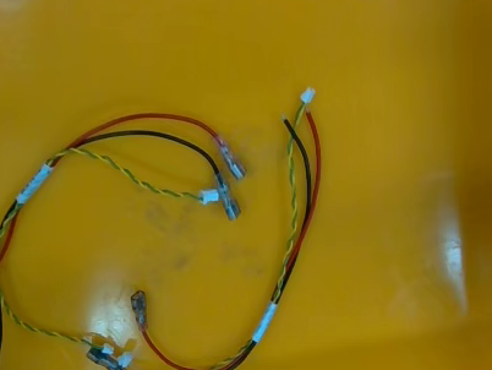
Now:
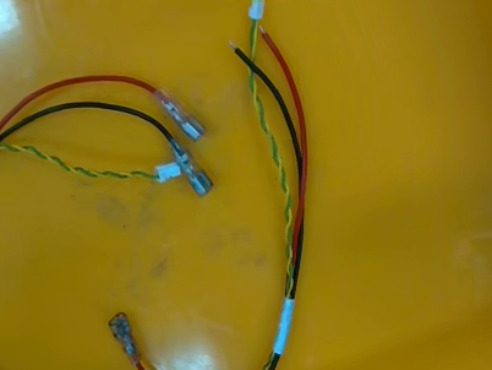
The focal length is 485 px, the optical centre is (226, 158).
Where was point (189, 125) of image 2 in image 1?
[235, 167]
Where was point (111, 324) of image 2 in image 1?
[133, 298]
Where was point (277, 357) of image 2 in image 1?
[253, 343]
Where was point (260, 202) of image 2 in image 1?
[271, 231]
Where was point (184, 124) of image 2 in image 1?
[232, 165]
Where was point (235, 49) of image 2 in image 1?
[284, 120]
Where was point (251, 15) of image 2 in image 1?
[302, 98]
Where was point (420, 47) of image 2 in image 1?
[413, 147]
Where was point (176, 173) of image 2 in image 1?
[215, 198]
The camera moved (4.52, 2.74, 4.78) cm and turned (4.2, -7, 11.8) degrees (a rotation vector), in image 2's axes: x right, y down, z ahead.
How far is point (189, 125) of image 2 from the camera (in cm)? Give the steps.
Match in image 1: (235, 167)
Lens distortion: small
Without the rotation = (235, 167) rotated by (-4.2, 7, -11.8) degrees = (300, 195)
Shift in x = 300 - 189 = 111 px
Pixels from centre = 300 - 226 = 74 px
Depth = (focal length · move right - pixels from centre · move ahead) / shift = (485 · 4.52 - 74 · 4.78) / 111 = (2192.2 - 353.72) / 111 = 1838.48 / 111 = 16.6 cm
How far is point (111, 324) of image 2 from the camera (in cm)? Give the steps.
Match in image 1: (133, 298)
Lens distortion: small
Without the rotation = (133, 298) rotated by (-4.2, 7, -11.8) degrees = (226, 346)
Shift in x = 226 - 111 = 115 px
Pixels from centre = 226 - 226 = 0 px
Depth = (focal length · move right - pixels from centre · move ahead) / shift = (485 · 4.52 - 0 · 4.78) / 115 = (2192.2 - 0) / 115 = 2192.2 / 115 = 19.1 cm
